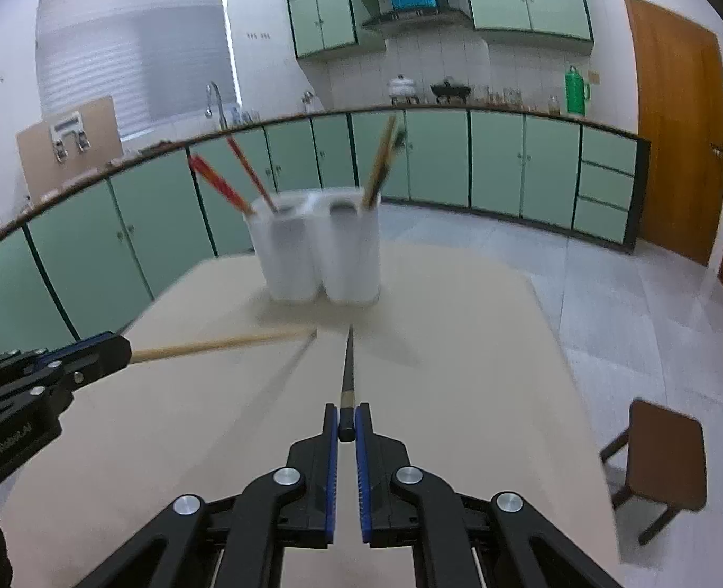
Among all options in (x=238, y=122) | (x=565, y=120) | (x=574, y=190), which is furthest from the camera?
(x=238, y=122)

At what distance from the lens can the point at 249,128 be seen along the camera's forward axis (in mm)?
1566

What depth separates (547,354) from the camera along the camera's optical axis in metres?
0.283

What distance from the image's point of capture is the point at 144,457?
212 millimetres

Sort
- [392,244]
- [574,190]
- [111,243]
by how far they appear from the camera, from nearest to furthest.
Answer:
[392,244] < [111,243] < [574,190]

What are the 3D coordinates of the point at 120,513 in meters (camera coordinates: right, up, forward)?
(-0.194, -0.171, 0.161)

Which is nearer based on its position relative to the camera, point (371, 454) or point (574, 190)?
point (371, 454)

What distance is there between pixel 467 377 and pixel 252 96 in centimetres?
258.1

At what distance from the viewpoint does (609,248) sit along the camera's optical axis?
163.7 centimetres

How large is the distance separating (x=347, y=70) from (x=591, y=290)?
271.8cm

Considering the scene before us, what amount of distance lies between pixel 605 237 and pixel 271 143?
2120 mm

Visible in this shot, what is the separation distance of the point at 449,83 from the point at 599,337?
1.917 m

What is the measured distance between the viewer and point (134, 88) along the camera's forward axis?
51.94 inches

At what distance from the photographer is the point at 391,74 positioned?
2.373 metres

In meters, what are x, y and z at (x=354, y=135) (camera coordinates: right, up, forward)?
(-0.041, 1.240, 2.327)

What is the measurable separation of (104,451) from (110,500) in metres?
0.061

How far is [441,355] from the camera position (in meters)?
0.300

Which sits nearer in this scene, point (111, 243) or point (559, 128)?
point (111, 243)

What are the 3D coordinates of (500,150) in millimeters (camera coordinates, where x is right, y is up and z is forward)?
(880, 929, 1794)

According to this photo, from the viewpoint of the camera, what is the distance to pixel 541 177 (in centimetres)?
171.9

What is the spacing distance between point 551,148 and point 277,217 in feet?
6.387

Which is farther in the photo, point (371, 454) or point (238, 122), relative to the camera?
point (238, 122)

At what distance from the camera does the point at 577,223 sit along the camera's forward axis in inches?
66.95
